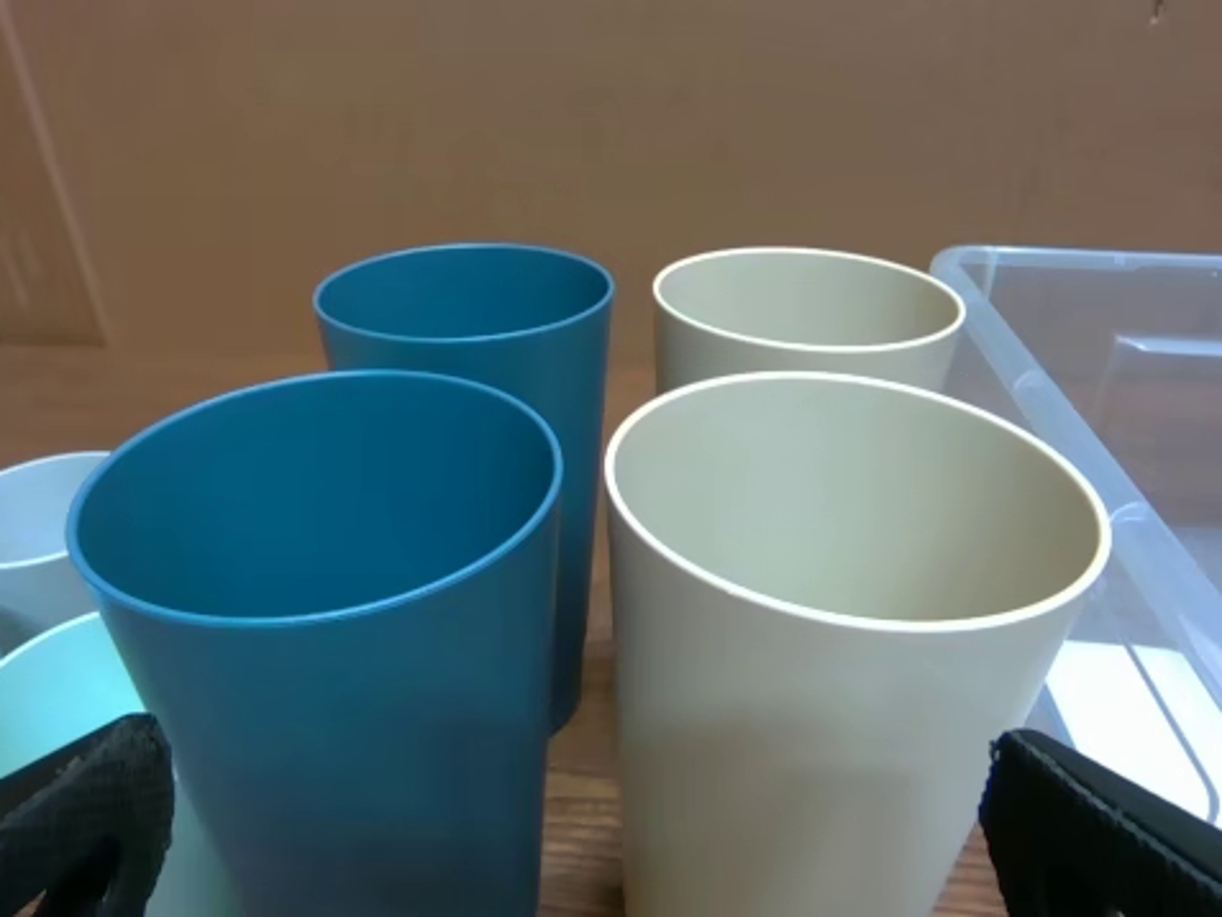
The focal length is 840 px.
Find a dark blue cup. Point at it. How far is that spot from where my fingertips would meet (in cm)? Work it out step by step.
Where the fingertips would meet: pixel (577, 758), depth ≈ 9.5 cm
Dark blue cup: pixel (316, 523), depth ≈ 20.6 cm
Ahead = object depth − fingertip depth = 20.6 − 9.5 = 11.1 cm
Right of the fingertips ≈ -6.6 cm
Down from the fingertips ≈ -1.9 cm
Total distance = √(ahead² + right² + down²) = √(11.1² + (-6.6)² + (-1.9)²) = 13.1 cm
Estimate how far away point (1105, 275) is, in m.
0.41
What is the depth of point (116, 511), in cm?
16.4
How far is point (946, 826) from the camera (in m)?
0.16
